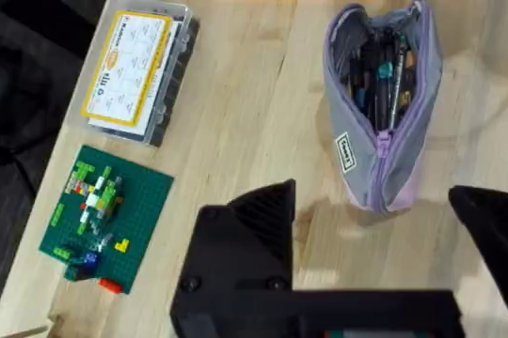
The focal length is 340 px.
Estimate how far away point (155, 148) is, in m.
0.472
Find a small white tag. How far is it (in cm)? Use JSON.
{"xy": [342, 142], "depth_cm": 36.4}
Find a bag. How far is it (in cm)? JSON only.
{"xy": [378, 155], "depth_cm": 31.5}
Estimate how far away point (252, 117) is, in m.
0.447
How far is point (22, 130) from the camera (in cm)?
161.3
